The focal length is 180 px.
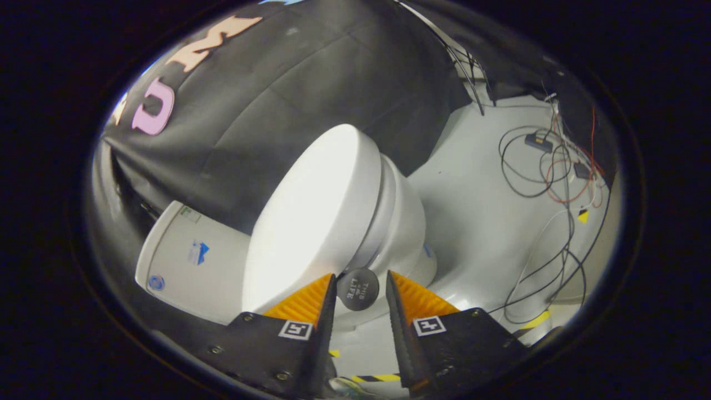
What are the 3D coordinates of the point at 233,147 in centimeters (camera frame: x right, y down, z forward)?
(-46.3, -25.1, 51.5)

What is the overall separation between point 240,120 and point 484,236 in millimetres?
843

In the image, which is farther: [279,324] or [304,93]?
[304,93]

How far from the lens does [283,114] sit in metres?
0.498

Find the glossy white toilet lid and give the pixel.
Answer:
(311, 216)

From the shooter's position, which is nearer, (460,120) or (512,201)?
(512,201)

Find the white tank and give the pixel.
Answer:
[189,261]

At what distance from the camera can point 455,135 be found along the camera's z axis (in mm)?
642

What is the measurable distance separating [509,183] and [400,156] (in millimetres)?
445

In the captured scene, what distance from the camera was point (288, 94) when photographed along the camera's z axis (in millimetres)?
451

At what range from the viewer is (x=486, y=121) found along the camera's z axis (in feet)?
1.799

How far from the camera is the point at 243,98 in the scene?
40.6 centimetres

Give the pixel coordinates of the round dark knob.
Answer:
(358, 289)

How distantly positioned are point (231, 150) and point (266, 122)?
183 millimetres

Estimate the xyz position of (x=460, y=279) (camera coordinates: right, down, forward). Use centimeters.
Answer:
(23.1, 19.1, 34.6)

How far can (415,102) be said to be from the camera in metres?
0.562

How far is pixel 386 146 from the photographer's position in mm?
669

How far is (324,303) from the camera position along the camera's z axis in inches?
3.71

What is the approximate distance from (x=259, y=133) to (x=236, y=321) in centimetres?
65.1

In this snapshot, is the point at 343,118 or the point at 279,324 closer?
the point at 279,324
